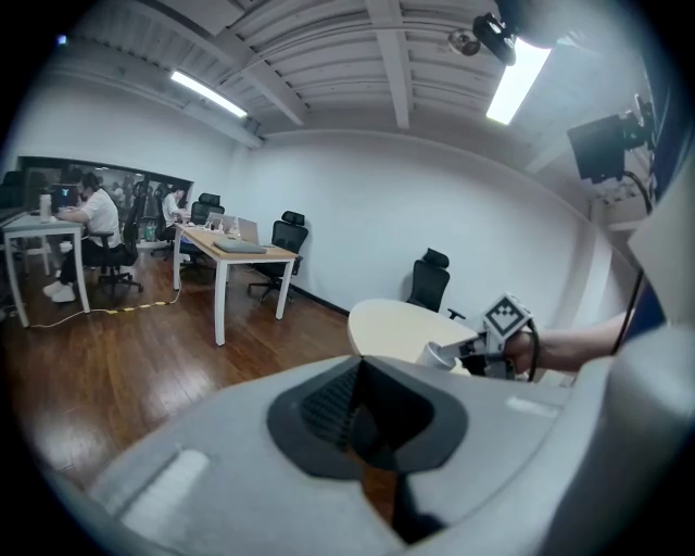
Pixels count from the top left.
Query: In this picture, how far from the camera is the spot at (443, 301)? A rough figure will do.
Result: 6 ft
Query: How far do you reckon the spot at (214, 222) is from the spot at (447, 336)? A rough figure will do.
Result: 7 ft
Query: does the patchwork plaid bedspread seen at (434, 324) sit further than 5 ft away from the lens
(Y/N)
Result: patchwork plaid bedspread not found
